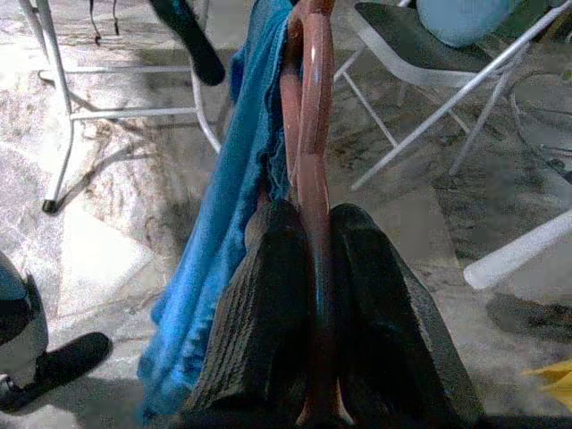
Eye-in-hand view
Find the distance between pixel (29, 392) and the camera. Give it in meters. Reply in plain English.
Relative to the camera, pixel (29, 392) sits at a depth of 0.632 meters.
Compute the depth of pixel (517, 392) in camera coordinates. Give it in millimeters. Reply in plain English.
From where the picture was taken, pixel (517, 392) is about 832 millimeters away.
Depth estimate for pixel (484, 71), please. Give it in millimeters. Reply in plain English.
Pixel (484, 71) is at a depth of 882 millimeters.
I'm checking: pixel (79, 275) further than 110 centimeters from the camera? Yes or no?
no
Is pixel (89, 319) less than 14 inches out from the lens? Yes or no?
no
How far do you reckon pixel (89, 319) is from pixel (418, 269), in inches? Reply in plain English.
The vector from pixel (89, 319) to pixel (418, 269) has a length of 31.9 inches.
